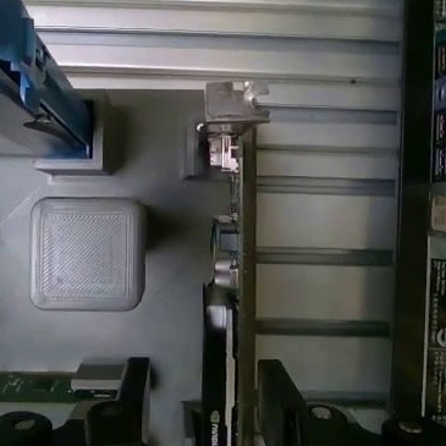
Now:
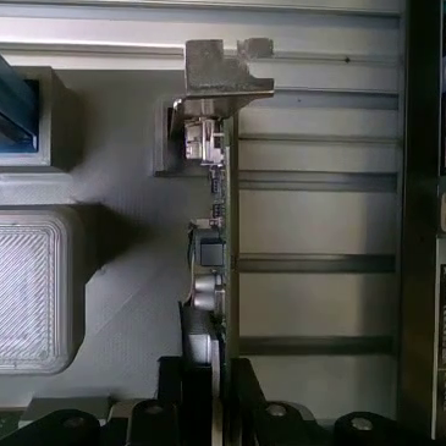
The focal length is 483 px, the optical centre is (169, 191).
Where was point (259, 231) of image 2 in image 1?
[274, 228]
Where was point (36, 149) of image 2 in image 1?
[89, 156]
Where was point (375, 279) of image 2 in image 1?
[375, 270]
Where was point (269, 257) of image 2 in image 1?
[283, 250]
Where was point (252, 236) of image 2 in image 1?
[269, 232]
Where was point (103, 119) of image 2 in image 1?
[142, 131]
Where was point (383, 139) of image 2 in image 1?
[384, 150]
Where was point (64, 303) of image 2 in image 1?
[135, 262]
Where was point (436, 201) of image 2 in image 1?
[428, 203]
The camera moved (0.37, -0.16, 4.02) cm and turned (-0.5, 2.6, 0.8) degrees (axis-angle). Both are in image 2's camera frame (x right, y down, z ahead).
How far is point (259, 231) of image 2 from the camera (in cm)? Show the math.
In image 1: (274, 228)
Lens distortion: small
Without the rotation = (274, 228) rotated by (0.5, -2.6, -0.8) degrees = (252, 222)
Shift in y = 222 − 231 = -9 px, too small to triangulate
Estimated depth ≈ 23.1 cm
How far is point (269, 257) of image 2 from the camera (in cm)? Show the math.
In image 1: (283, 250)
Lens distortion: small
Without the rotation = (283, 250) rotated by (0.5, -2.6, -0.8) degrees = (261, 244)
Shift in y = 244 − 257 = -13 px
Pixels from centre = 244 − 191 = 53 px
Depth = (focal length × move down − pixels from centre × move ahead) ÷ shift = (483 × (-0.16) − 53 × 4.02) ÷ (-13) = (-77.28 − 213.06) ÷ (-13) = -290.34 ÷ (-13) = 22.3 cm
